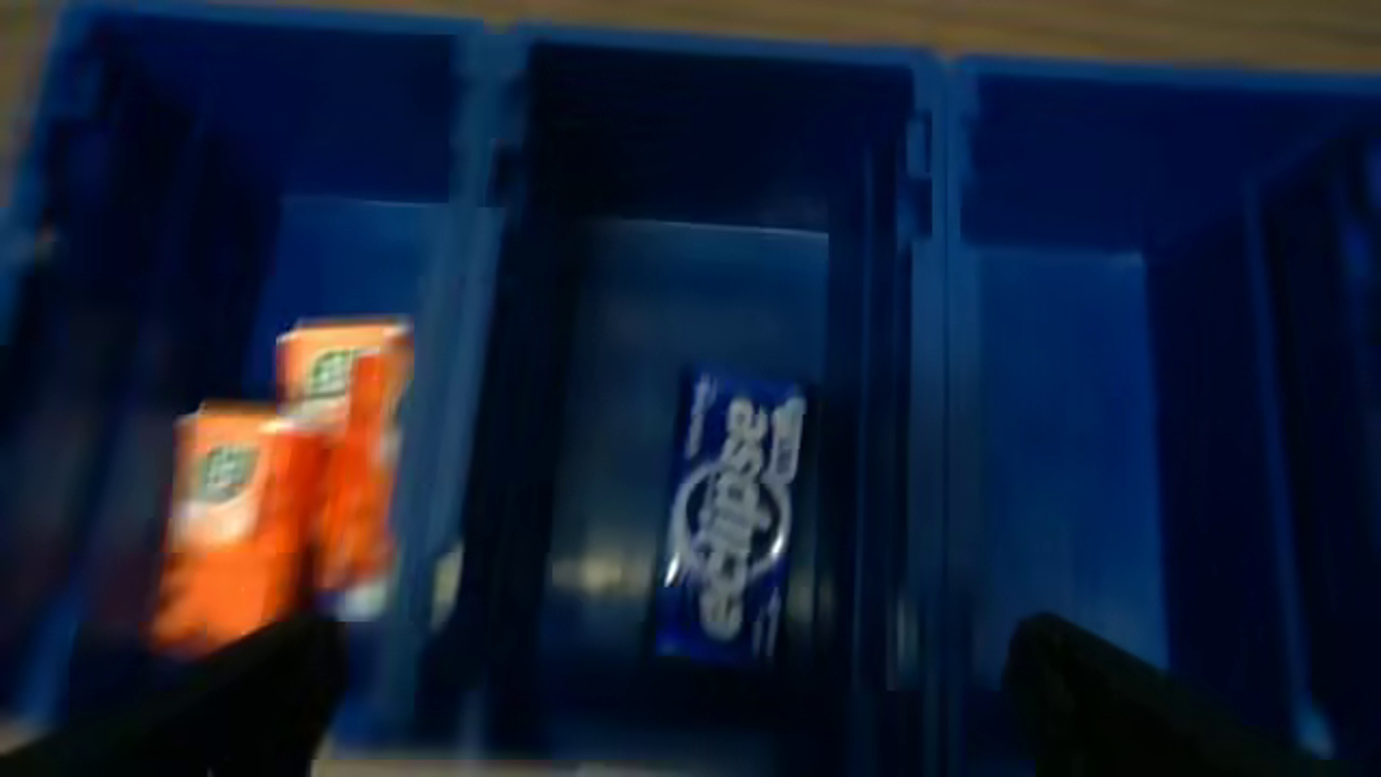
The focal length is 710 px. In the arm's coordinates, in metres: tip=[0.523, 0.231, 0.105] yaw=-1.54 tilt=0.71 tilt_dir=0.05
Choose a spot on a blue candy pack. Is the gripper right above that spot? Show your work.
Blue candy pack: pixel (734, 512)
Going straight down, the gripper lands at: (693, 585)
Offset right in the image: about 0.011 m
Offset up in the image: about 0.020 m
Image right, in the arm's axes = (cos(yaw), sin(yaw)) = (cos(-1.54), sin(-1.54)) = (0.031, -1.000)
Image up, in the arm's axes = (-sin(yaw), cos(yaw)) = (1.000, 0.031)
Move = offset right * image right + offset up * image up = 0.011 * (0.031, -1.000) + 0.020 * (1.000, 0.031) = (0.020, -0.010) m
New position = tip + move = (0.523, 0.231) + (0.020, -0.010) = (0.543, 0.221) m
Distance to move = sqrt(0.020^2 + (-0.010)^2) = 0.022 m
Lined up (within 0.02 m)? 0.022 >= 0.02, so no
